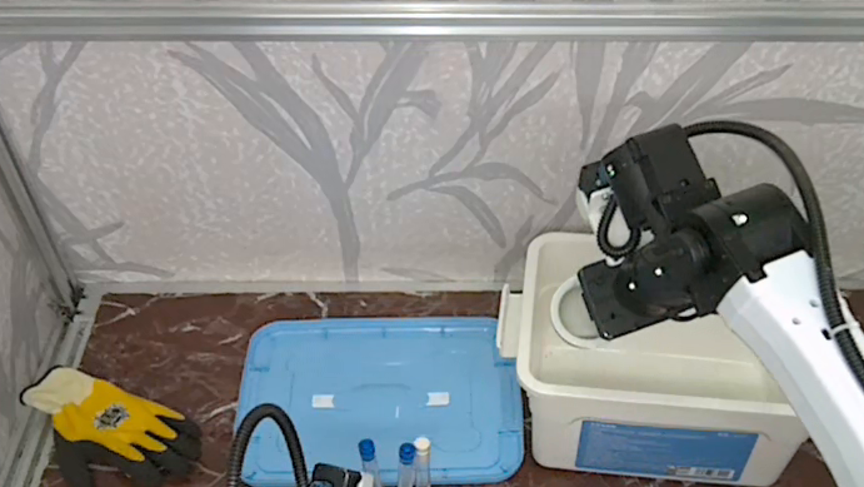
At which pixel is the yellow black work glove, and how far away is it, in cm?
(100, 431), 106.7 cm
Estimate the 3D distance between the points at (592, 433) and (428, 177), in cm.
40.3
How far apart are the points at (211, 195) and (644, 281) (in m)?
0.67
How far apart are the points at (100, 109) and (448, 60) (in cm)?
41.1
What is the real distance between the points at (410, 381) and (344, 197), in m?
0.26
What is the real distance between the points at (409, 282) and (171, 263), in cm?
32.8
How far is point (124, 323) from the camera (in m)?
1.22
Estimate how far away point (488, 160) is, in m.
1.15
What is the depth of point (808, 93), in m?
1.08
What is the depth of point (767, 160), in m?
1.15
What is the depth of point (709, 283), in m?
0.63
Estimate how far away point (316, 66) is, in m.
1.04
